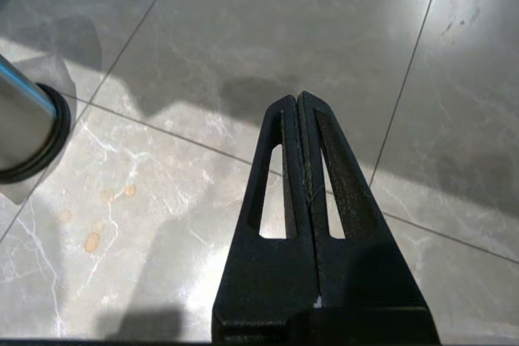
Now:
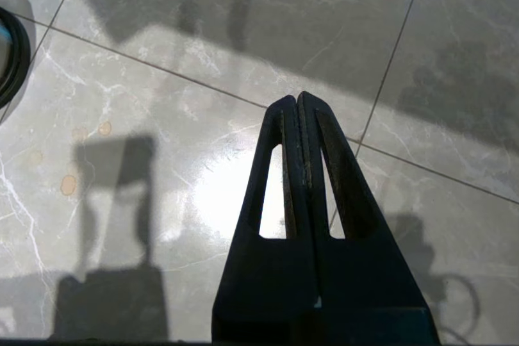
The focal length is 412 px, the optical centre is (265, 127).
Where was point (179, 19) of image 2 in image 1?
[201, 97]
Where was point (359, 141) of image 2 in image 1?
hidden
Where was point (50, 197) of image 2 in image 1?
[74, 254]
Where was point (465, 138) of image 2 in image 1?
[460, 200]
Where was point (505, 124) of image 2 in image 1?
[496, 187]
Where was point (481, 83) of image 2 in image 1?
[471, 151]
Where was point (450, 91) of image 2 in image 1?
[443, 157]
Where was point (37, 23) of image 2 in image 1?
[79, 100]
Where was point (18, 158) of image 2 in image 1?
[49, 217]
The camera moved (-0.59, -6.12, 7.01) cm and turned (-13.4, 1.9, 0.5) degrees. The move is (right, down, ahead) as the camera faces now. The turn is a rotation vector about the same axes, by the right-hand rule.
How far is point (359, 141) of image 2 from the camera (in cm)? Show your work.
Same point in image 1: hidden, so can't triangulate
Depth ≈ 65.0 cm
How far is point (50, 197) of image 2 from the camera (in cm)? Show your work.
Same point in image 1: (74, 254)
Lens distortion: small
With the camera's turn undone = (74, 254) rotated by (13.4, -1.9, -0.5) degrees = (67, 157)
Parallax in y = 157 - 197 = -40 px
Pixels from centre = 157 - 127 = 30 px
Depth = (focal length * move down - pixels from centre * move ahead) / parallax = (412 * (-6.12) - 30 * 7.01) / (-40) = (-2521.44 - 210.3) / (-40) = -2731.74 / (-40) = 68.3 cm
